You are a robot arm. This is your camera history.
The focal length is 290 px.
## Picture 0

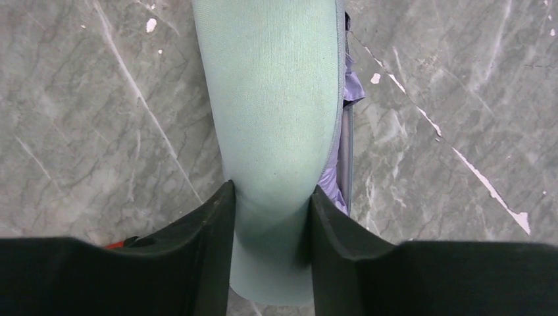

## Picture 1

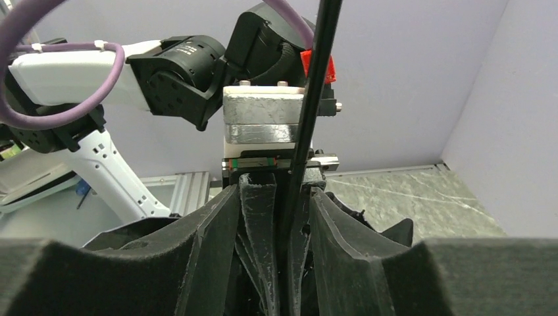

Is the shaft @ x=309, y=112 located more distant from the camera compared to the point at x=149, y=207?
No
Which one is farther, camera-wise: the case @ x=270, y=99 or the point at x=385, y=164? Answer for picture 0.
point at x=385, y=164
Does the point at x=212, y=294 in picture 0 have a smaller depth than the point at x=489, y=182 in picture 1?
Yes
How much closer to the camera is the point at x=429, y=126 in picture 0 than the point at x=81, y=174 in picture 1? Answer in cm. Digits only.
21.1
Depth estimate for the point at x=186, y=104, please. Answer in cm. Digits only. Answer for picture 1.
24.8
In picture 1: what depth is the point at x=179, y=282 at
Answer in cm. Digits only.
6.2
